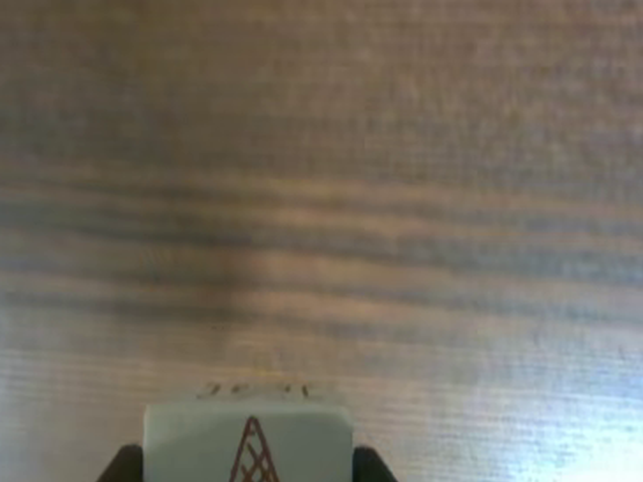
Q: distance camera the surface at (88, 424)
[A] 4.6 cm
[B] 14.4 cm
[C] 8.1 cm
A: [B] 14.4 cm
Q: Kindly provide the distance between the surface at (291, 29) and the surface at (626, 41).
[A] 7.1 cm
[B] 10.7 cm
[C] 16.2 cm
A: [A] 7.1 cm
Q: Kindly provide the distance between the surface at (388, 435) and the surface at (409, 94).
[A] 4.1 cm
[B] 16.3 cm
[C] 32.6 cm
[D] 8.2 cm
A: [D] 8.2 cm
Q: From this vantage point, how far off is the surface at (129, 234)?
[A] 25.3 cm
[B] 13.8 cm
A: [B] 13.8 cm
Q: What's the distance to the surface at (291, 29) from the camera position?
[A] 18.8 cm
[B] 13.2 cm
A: [B] 13.2 cm
